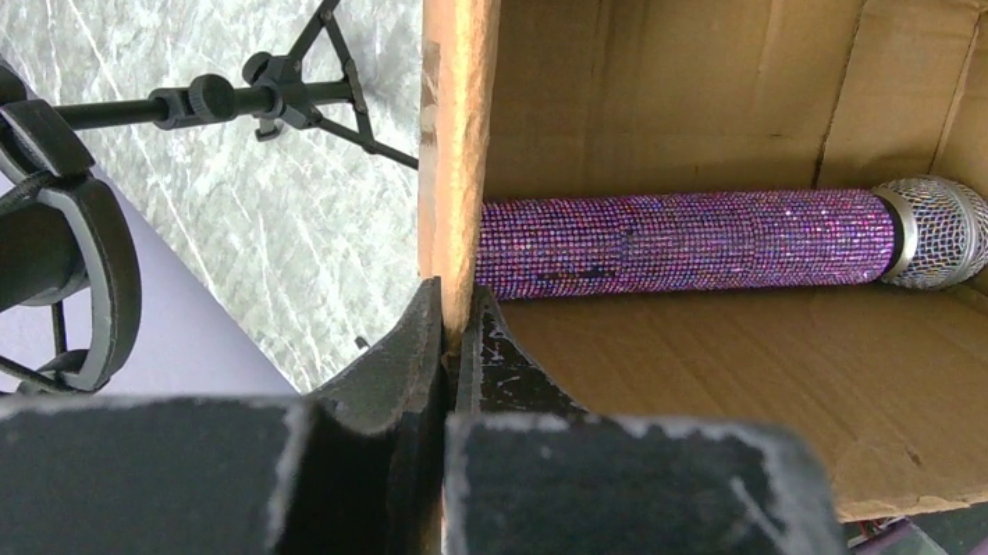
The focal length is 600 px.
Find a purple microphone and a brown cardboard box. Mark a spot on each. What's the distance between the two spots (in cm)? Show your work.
Purple microphone: pixel (905, 234), depth ≈ 24.2 cm
Brown cardboard box: pixel (738, 36), depth ≈ 23.7 cm
Difference in the image plane ≈ 10.5 cm
Depth difference = 24.2 - 23.7 = 0.5 cm
Distance = √(difference in the image plane² + depth difference²) = √(10.5² + 0.5²) = 10.5 cm
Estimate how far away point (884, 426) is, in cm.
19.0
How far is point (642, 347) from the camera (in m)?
0.215
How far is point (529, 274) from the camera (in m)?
0.216
